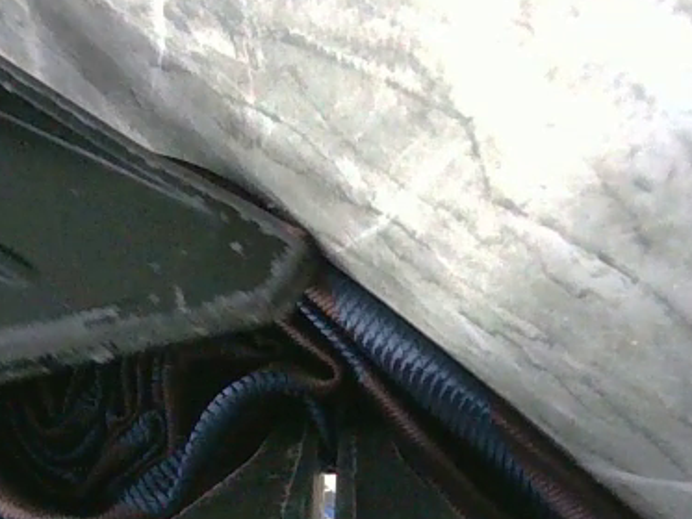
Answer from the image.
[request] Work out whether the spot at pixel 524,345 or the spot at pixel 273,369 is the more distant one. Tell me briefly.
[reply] The spot at pixel 273,369, I'd say.
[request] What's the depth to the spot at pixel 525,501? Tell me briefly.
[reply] Maybe 10.4 cm.
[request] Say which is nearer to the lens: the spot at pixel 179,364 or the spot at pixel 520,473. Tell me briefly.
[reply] The spot at pixel 520,473, by the look of it.
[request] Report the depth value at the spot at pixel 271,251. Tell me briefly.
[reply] Approximately 10.8 cm.
